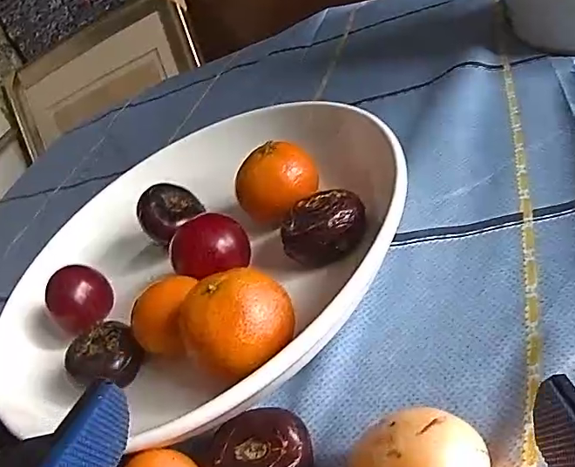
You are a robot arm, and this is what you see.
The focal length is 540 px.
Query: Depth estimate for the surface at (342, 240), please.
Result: About 24.3 cm from the camera.
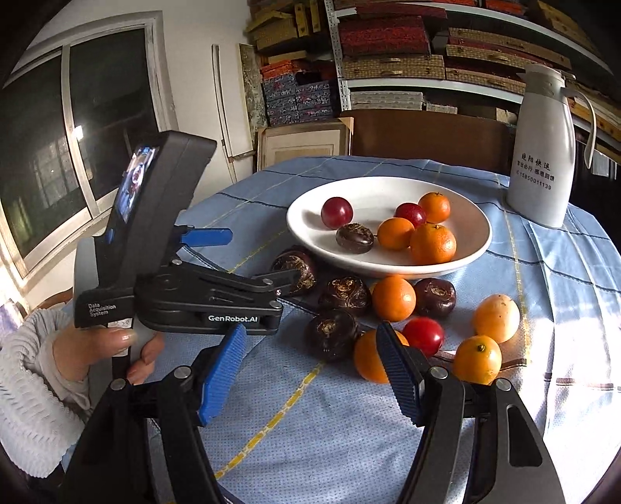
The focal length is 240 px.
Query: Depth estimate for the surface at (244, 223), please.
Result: About 37.9 cm from the camera.
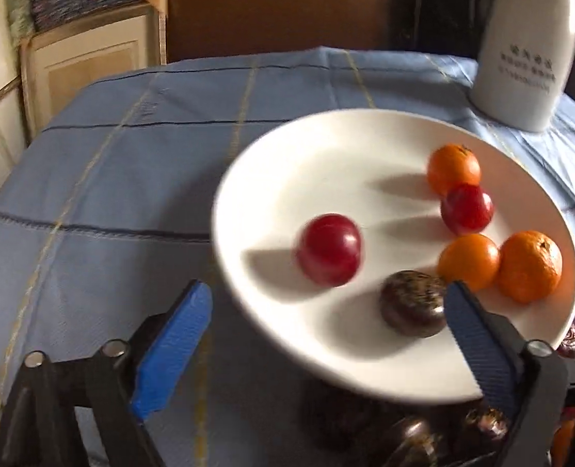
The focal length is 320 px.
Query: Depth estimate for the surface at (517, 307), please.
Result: About 16.1 cm from the camera.
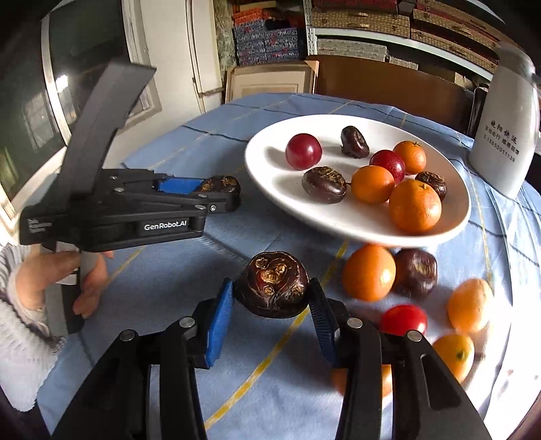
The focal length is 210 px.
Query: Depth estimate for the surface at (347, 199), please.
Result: About 18.3 cm from the camera.
